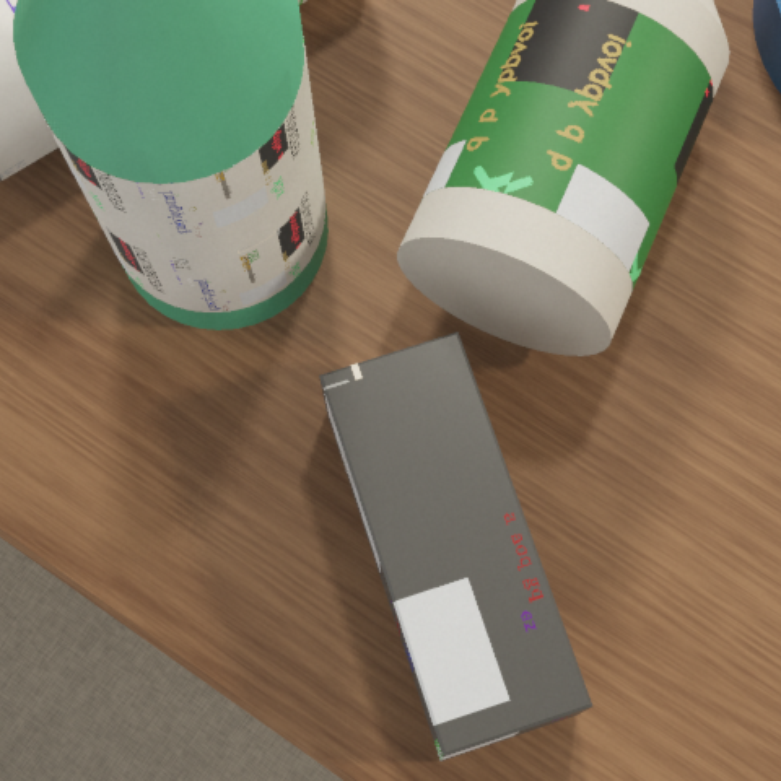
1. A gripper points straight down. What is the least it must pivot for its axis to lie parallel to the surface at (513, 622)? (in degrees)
90
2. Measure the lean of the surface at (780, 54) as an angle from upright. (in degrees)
0
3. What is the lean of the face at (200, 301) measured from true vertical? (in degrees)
0
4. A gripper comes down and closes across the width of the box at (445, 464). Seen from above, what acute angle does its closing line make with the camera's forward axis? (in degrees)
72
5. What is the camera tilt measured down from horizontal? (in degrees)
73
